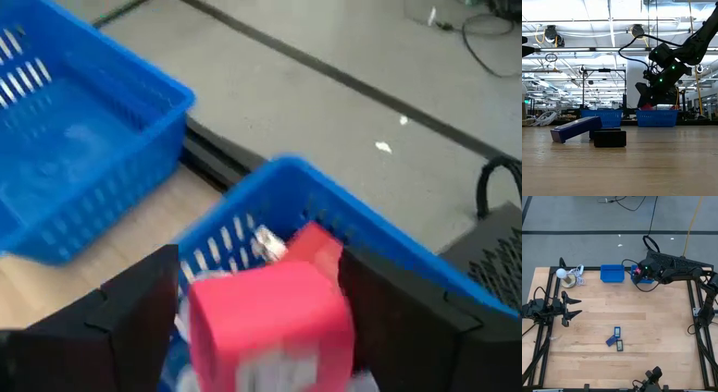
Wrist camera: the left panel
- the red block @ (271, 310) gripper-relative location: 0.2 centimetres right / 0.6 centimetres down / 1.8 centimetres back
